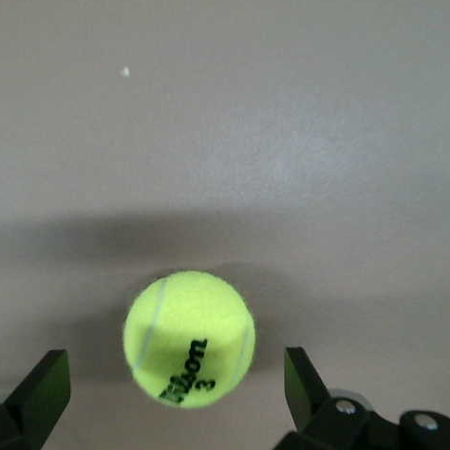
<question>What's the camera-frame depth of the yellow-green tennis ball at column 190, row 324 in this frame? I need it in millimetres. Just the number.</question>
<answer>180</answer>
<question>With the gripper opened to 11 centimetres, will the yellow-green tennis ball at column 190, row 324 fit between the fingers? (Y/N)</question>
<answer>Y.</answer>
